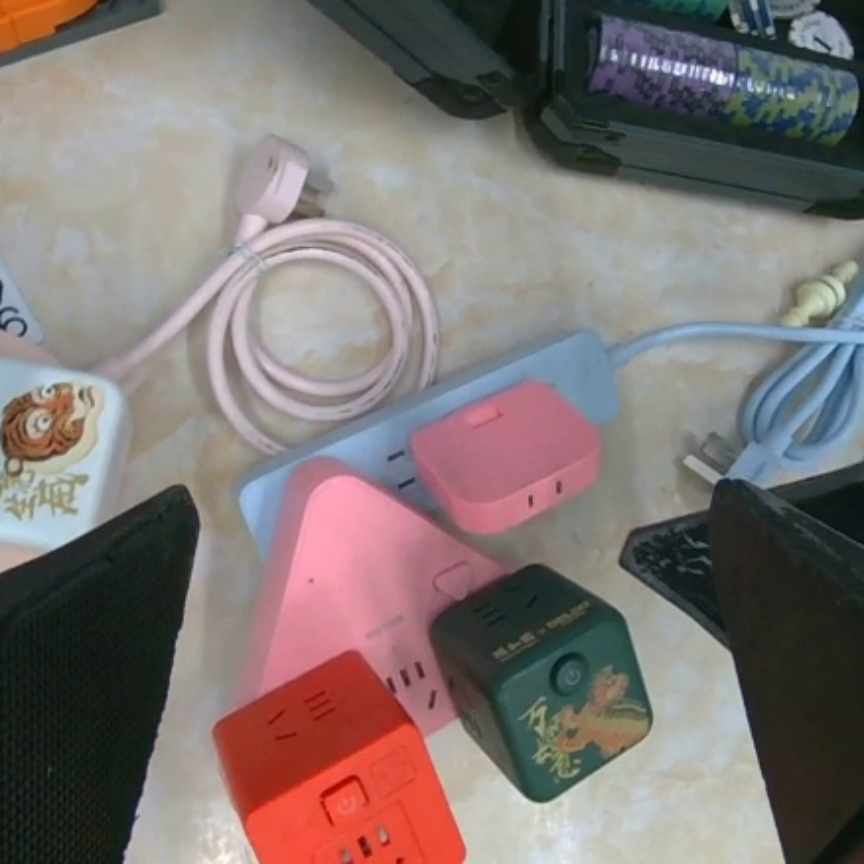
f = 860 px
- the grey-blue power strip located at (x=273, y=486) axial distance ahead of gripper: 103 mm
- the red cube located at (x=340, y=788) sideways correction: left: 36 mm
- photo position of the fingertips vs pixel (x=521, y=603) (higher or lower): higher
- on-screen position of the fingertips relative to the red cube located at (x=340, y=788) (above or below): above
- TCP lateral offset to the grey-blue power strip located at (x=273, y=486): left: 72 mm
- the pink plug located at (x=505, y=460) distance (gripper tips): 176 mm
